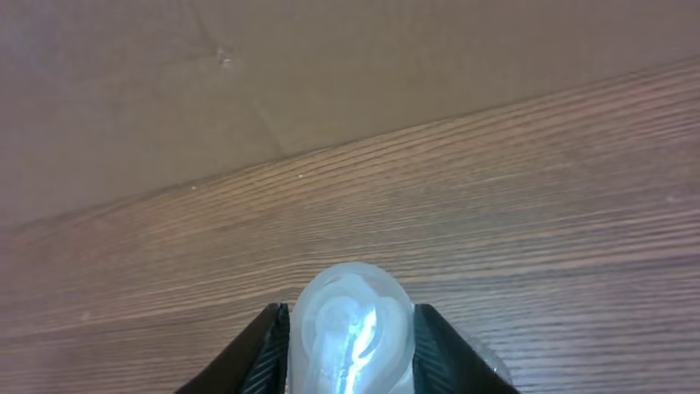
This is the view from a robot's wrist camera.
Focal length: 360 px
how much sideways and how much vertical for the gripper to target the small blue spray bottle at <350, 327>
Answer: 0.1 centimeters right; 0.2 centimeters down
